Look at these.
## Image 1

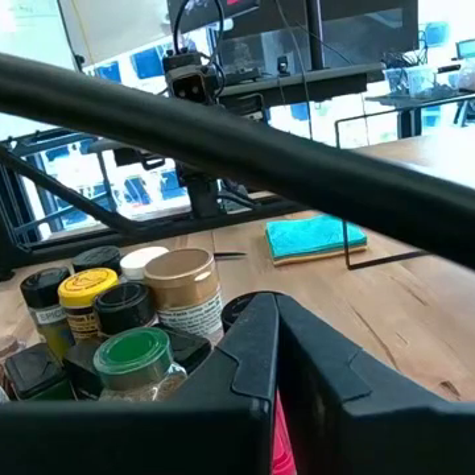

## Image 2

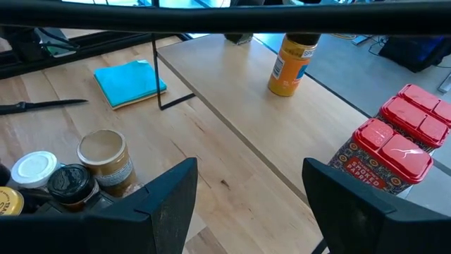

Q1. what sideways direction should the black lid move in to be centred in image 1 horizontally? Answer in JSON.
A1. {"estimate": "right"}

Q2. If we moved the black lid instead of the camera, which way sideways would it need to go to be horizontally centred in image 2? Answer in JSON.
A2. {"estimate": "right"}

